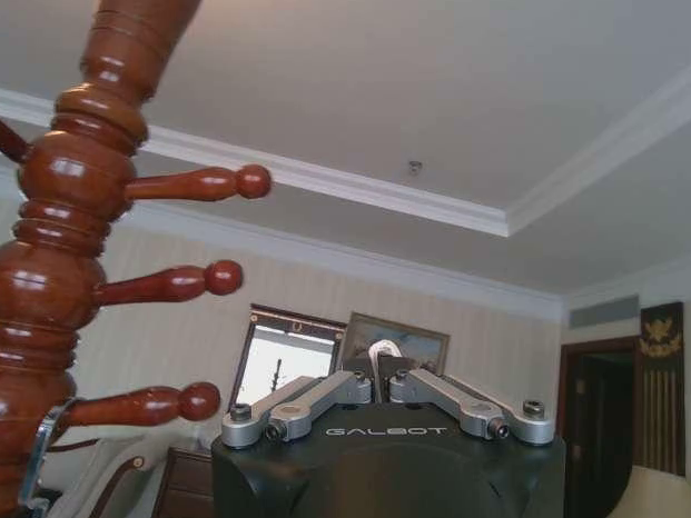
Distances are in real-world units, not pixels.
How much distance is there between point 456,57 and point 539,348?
2797 mm

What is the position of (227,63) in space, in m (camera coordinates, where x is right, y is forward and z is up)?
(-0.507, 1.892, 0.841)

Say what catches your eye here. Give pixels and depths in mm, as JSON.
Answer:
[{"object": "red-brown turned-wood coat stand", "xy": [69, 259], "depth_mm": 345}]

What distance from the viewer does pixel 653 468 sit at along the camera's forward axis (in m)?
2.458

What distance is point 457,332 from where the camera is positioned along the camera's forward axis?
3585 mm

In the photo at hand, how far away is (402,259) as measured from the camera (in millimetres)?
3634

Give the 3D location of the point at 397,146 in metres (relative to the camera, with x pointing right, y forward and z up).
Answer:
(0.268, 2.246, 0.578)

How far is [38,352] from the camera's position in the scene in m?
0.327

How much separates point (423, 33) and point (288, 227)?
206.7 centimetres

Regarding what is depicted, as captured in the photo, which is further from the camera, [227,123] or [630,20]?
[227,123]

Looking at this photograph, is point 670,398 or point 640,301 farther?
point 640,301

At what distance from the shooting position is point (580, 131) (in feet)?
6.081

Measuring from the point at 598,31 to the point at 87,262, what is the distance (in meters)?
1.619

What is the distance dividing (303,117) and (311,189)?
0.551 meters

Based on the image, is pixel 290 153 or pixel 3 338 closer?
pixel 3 338

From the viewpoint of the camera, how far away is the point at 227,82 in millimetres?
2019

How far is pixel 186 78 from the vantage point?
2.053m

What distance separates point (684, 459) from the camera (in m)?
2.304
